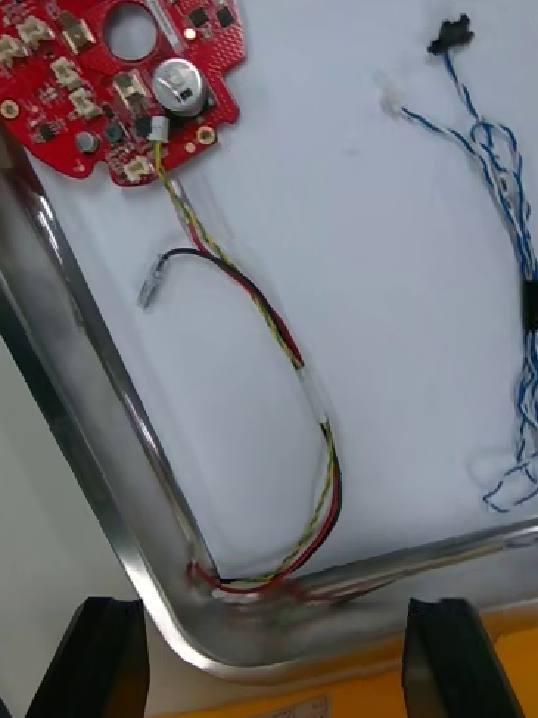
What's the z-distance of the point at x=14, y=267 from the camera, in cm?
20.7 cm
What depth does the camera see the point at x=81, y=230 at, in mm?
223 mm
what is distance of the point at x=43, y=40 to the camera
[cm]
19.1 cm
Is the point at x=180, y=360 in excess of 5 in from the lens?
yes
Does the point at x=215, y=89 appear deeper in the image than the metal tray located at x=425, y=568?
no
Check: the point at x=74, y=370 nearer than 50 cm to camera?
yes
